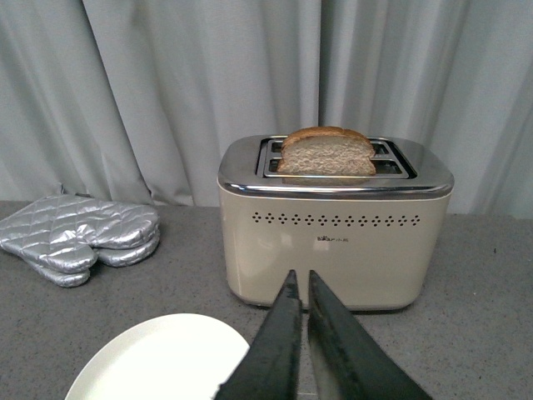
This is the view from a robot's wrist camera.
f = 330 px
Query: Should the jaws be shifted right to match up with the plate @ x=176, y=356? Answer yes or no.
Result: no
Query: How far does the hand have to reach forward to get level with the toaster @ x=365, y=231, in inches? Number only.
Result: 8.1
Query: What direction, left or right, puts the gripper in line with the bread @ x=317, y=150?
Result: right
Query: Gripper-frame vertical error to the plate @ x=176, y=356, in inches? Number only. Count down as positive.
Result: 10.1
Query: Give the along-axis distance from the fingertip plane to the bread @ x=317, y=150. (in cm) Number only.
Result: 24.5
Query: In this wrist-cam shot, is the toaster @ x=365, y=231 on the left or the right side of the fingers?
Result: right
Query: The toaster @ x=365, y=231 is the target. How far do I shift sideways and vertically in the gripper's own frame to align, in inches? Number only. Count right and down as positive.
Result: [3.6, 4.9]
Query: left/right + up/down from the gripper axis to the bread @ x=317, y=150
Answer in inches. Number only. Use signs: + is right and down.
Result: [1.7, 2.1]
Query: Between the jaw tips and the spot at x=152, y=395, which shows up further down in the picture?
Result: the spot at x=152, y=395
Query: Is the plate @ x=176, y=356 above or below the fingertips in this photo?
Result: below
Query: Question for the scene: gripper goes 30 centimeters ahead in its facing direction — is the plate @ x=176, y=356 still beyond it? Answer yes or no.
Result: no
